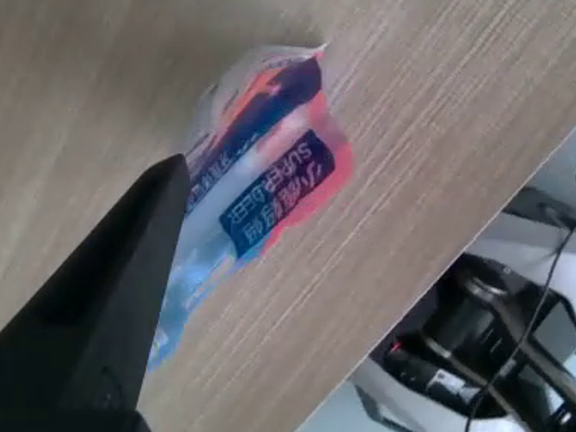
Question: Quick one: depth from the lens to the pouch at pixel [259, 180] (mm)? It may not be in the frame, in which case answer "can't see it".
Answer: about 141 millimetres

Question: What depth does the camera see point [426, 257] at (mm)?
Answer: about 325 millimetres

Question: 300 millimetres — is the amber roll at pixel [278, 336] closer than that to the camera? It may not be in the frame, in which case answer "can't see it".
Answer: can't see it

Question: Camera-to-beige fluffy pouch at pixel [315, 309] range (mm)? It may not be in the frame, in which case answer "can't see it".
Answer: can't see it

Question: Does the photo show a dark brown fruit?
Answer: no

